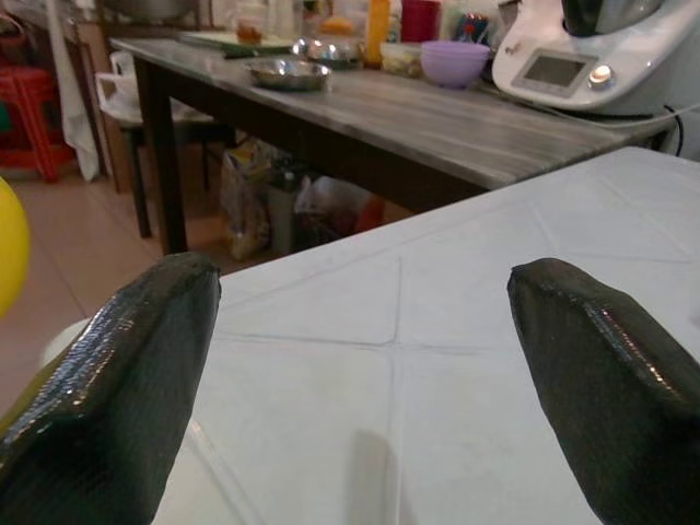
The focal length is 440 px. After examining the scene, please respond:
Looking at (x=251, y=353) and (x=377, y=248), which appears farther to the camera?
(x=377, y=248)

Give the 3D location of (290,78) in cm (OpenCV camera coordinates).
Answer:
(-10.0, -30.2, 75.6)

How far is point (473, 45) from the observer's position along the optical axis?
945 mm

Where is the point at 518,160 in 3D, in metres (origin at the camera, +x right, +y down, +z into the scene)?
(0.200, -0.113, 0.523)

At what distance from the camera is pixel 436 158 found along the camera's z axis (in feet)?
1.676

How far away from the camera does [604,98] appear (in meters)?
0.727

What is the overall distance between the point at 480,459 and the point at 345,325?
0.090 meters

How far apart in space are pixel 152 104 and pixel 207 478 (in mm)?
1176

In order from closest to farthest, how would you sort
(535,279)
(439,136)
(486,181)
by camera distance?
(535,279) < (486,181) < (439,136)

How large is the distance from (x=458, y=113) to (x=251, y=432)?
0.677 meters

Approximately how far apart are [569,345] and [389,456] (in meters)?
0.107

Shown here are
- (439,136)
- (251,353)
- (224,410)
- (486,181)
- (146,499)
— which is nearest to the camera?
(146,499)

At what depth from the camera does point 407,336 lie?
225mm

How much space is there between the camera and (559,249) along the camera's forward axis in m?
0.330

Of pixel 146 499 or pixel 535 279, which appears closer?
pixel 146 499

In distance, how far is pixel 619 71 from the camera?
0.731 meters

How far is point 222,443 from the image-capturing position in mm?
161

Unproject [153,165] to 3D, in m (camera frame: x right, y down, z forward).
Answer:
(-0.537, -0.248, 1.222)

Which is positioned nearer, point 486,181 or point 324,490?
point 324,490

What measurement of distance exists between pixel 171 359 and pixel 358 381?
0.132 metres

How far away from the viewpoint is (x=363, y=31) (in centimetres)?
122.0

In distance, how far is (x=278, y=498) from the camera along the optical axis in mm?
146

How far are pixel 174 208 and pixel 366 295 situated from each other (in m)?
1.174
